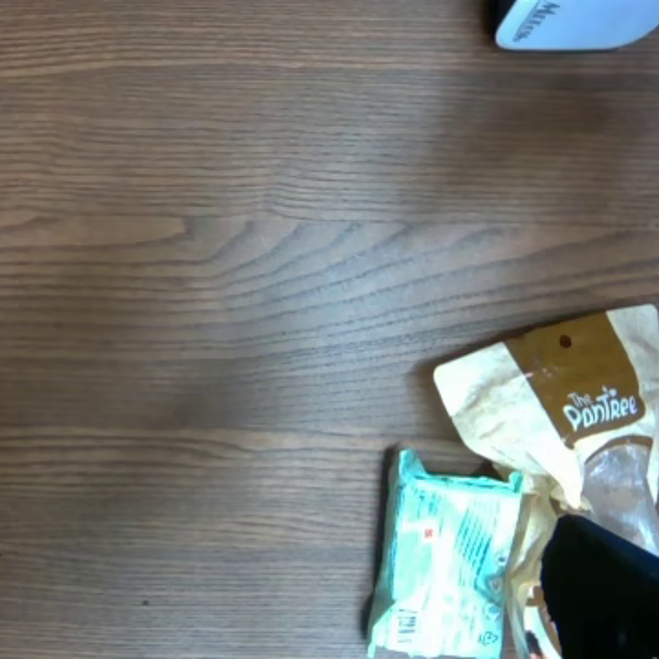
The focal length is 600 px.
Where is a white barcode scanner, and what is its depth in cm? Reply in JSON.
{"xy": [542, 30], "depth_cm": 32.1}
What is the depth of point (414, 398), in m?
0.351
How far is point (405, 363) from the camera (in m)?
0.351
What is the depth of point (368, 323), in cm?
34.9
